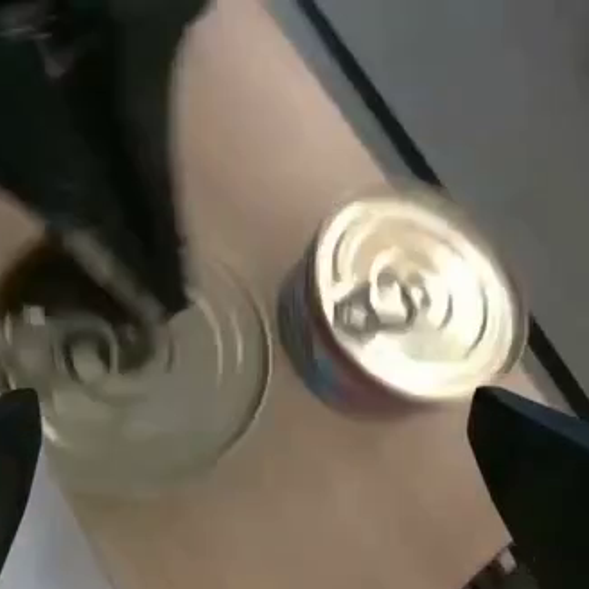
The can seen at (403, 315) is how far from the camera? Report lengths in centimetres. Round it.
21
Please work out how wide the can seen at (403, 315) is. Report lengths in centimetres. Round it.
9
